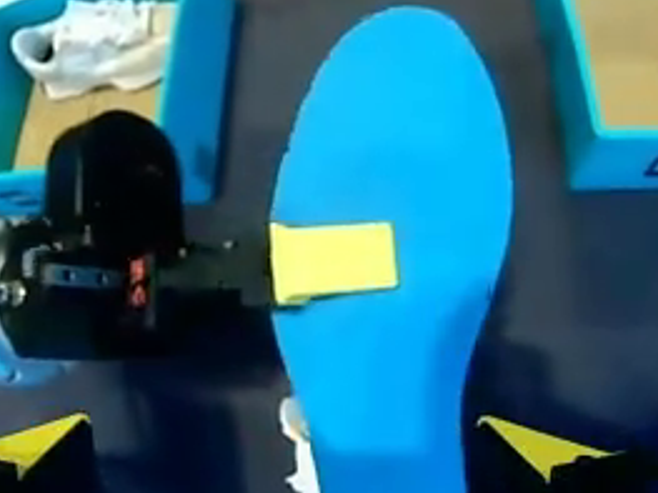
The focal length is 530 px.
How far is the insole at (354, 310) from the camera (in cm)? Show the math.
Actual size ≈ 7.2 cm
Edge pixels: (278, 310), (484, 310)
Apparent size = 484 - 278 = 206 px
Depth = focal length × actual size / apparent size = 530 × 7.2 / 206 = 18.5 cm
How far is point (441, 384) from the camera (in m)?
0.170
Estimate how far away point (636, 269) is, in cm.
46.8
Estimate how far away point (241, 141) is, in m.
0.641
